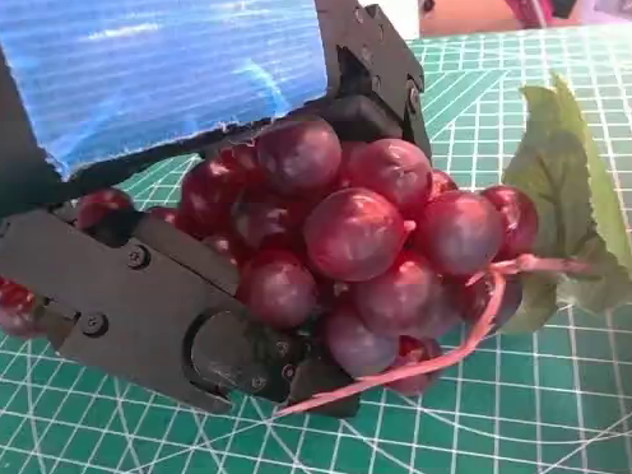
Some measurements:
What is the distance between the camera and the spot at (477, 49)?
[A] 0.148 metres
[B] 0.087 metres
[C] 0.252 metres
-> [C] 0.252 metres
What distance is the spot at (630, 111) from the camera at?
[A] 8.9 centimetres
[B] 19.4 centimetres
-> [B] 19.4 centimetres
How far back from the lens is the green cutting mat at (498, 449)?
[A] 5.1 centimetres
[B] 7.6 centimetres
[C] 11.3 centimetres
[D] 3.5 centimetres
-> [C] 11.3 centimetres
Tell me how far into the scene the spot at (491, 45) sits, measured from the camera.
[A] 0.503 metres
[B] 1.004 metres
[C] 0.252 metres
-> [C] 0.252 metres
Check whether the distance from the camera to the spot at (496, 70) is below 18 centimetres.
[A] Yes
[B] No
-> [B] No
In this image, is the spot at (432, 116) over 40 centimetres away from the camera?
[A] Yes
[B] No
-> [B] No
